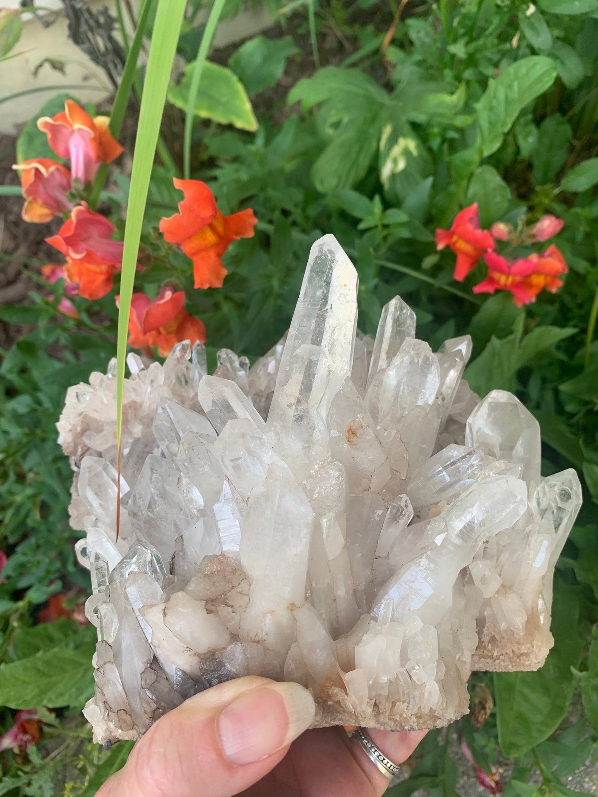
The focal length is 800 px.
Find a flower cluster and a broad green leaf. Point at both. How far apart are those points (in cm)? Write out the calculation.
Flower cluster: at (99, 231), depth ≈ 27.0 cm
Broad green leaf: at (543, 685), depth ≈ 28.8 cm
Gap across the image ≈ 22.2 cm
Depth gap = 28.8 - 27.0 = 1.8 cm
Total distance = sqrt(gap across the image^2 + depth gap^2) = sqrt(22.2^2 + 1.8^2) = 22.3 cm
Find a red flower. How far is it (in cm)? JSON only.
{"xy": [205, 231], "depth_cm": 26.9}
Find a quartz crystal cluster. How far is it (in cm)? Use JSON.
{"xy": [313, 522], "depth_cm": 20.0}
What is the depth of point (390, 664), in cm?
18.9
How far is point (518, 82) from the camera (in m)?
0.324
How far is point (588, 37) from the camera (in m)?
0.341
